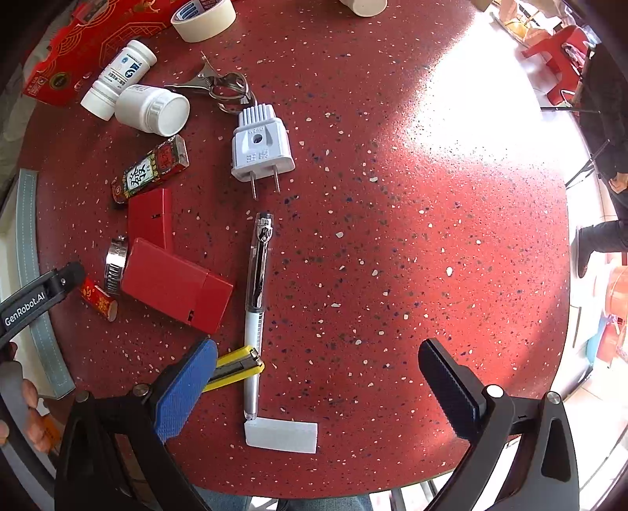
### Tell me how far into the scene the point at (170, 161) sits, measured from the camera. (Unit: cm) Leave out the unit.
13.3

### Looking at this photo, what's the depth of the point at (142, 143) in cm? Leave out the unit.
14.2

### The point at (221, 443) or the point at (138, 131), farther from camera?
point at (221, 443)

